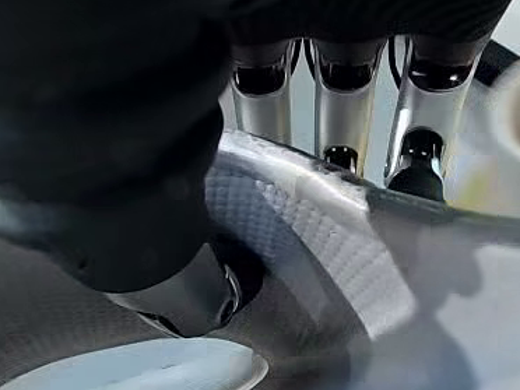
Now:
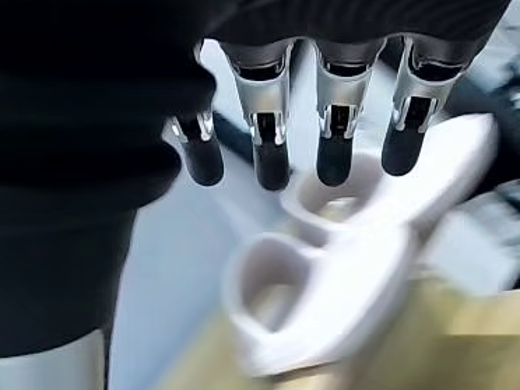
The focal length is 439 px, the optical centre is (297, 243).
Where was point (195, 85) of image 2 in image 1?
on the gripper
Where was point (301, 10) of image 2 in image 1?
on the gripper
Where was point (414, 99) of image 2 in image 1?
on the gripper
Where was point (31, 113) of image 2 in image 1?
on the gripper
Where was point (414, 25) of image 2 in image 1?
on the gripper
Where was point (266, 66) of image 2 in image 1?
on the gripper
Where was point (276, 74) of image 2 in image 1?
on the gripper
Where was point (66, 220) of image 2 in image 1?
on the gripper
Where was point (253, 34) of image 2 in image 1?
on the gripper
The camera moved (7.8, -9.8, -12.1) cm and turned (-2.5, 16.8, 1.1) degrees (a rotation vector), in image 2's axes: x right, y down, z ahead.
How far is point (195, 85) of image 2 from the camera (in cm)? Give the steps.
Match in image 1: it moves with the camera, so can't triangulate
Depth ≈ 5.7 cm
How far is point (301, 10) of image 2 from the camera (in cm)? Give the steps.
Match in image 1: it moves with the camera, so can't triangulate
Depth ≈ 7.2 cm
